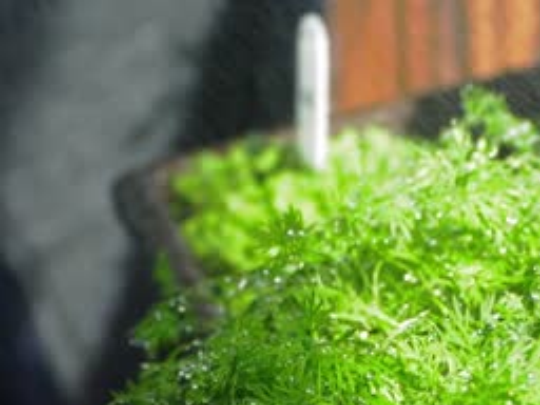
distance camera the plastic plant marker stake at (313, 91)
Roughly 43.3 in
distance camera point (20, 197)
Roughly 51.3 in
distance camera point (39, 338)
Roughly 53.0 in
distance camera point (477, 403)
Roughly 27.1 in
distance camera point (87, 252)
Roughly 52.9 in
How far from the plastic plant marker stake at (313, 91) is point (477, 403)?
Roughly 17.6 in
